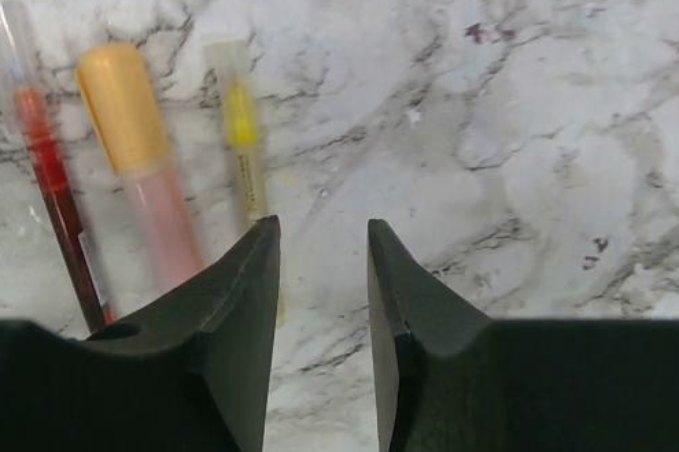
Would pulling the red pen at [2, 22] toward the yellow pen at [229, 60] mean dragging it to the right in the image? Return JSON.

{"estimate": "yes"}

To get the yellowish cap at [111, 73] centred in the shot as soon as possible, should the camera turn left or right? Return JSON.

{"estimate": "left"}

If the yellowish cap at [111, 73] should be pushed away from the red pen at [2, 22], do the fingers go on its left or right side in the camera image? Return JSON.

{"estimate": "left"}

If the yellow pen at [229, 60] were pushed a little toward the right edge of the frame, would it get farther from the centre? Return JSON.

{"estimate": "no"}

